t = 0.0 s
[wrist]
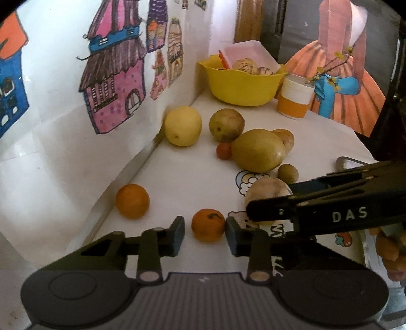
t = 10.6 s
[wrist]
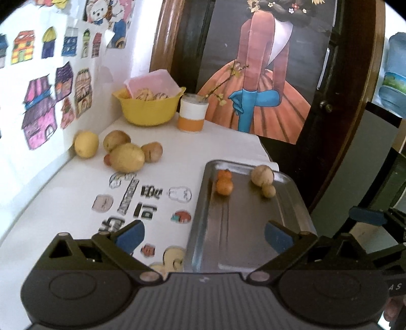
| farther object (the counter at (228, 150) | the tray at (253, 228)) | counter |
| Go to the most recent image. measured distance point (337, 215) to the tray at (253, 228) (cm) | 70.1 |
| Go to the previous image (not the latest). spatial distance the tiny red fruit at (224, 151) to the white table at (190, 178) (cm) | 6.0 |
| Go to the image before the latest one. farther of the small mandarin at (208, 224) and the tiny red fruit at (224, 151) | tiny red fruit |
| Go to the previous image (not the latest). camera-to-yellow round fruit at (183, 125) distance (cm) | 24.2 |
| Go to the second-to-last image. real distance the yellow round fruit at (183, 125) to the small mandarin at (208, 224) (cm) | 14.5 |
